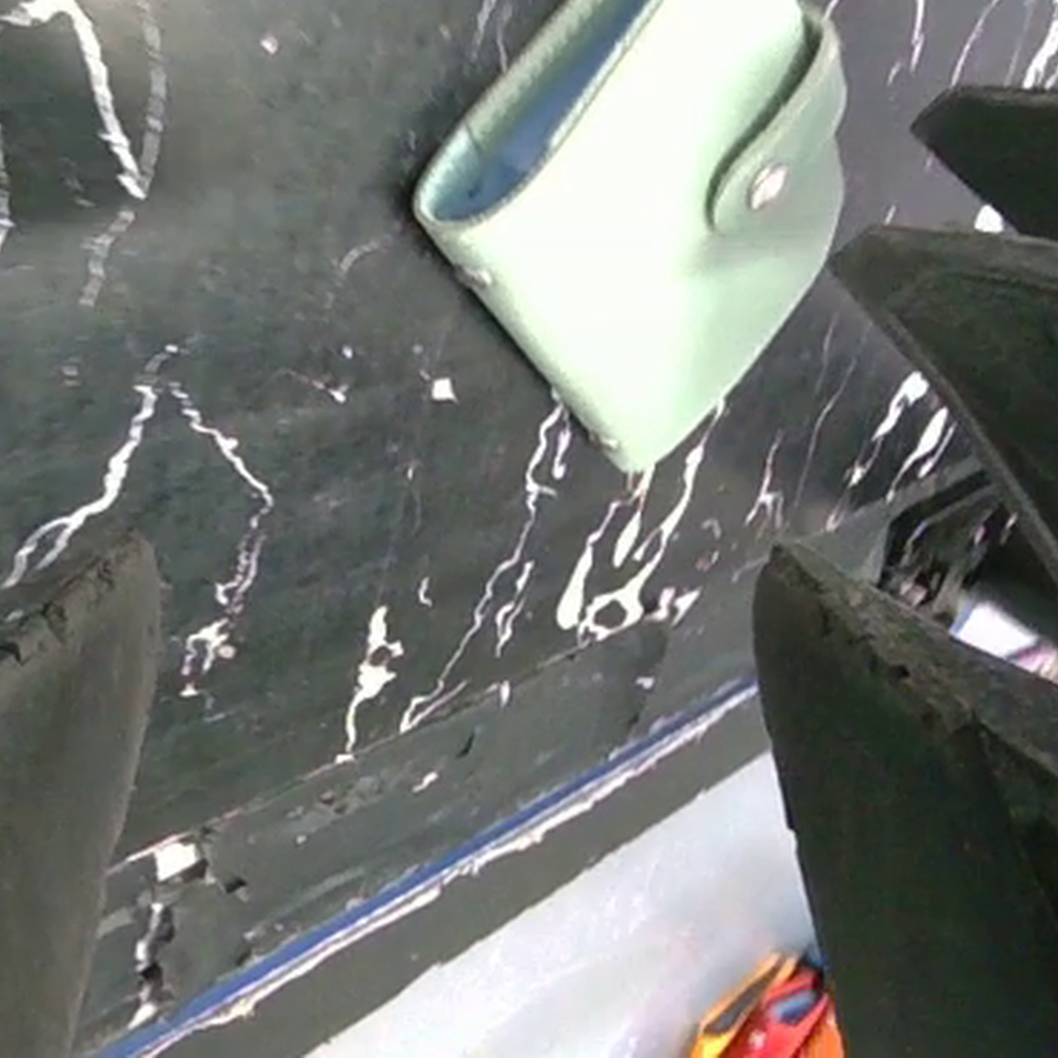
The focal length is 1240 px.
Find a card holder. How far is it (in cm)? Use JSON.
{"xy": [630, 193], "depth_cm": 21.3}
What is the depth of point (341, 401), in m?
0.213
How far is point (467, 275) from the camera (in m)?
0.208
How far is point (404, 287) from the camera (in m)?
0.208
